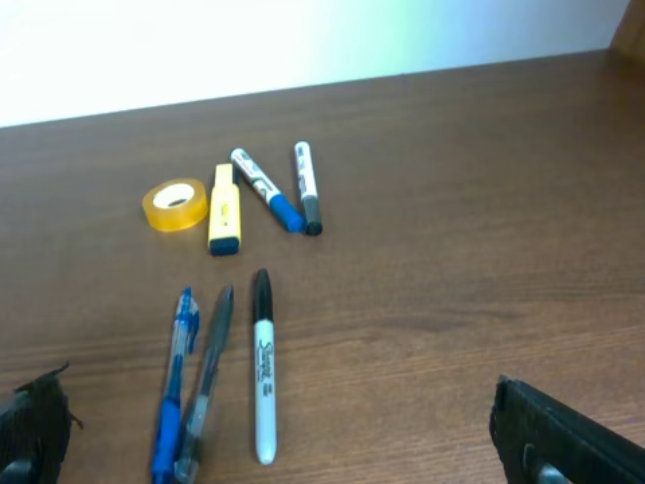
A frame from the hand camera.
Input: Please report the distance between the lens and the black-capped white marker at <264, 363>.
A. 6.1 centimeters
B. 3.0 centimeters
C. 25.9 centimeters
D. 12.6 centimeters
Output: C
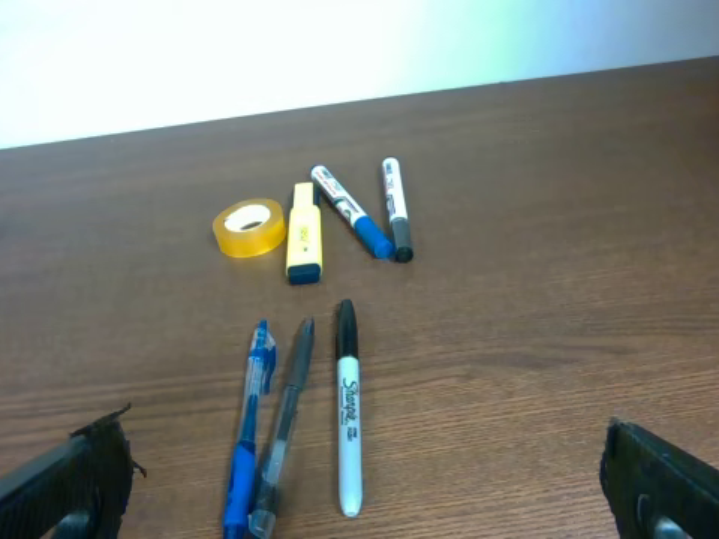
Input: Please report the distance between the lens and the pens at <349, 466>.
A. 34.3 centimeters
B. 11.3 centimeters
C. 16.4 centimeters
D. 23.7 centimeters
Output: D
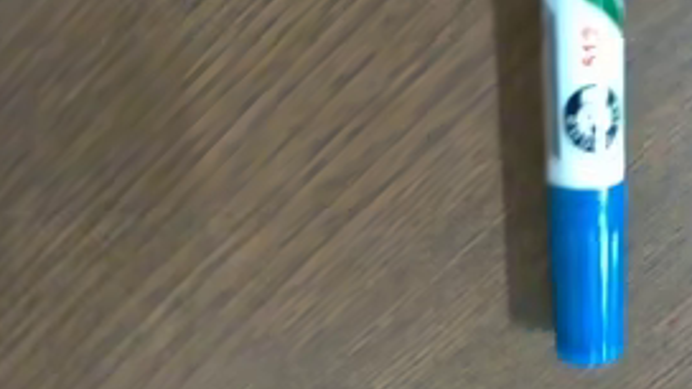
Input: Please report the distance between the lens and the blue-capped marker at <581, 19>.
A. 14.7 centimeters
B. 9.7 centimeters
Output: A
